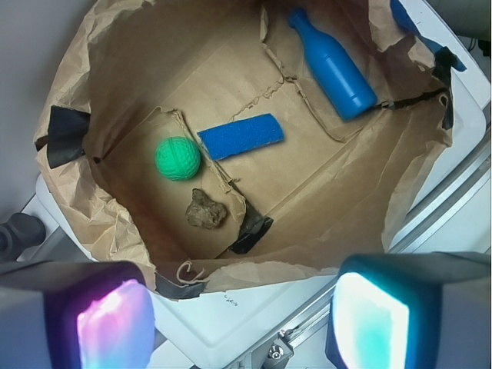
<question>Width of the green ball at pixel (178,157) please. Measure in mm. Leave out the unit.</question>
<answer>39</answer>
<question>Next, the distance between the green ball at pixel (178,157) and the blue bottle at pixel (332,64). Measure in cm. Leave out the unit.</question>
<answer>15.3</answer>
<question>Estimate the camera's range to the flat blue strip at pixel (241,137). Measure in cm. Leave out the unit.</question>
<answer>22.5</answer>
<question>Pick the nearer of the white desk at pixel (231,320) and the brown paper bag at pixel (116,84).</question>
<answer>brown paper bag</answer>
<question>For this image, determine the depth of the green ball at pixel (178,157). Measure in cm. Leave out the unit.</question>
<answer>21.3</answer>
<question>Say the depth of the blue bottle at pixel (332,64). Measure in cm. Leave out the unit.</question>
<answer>21.1</answer>
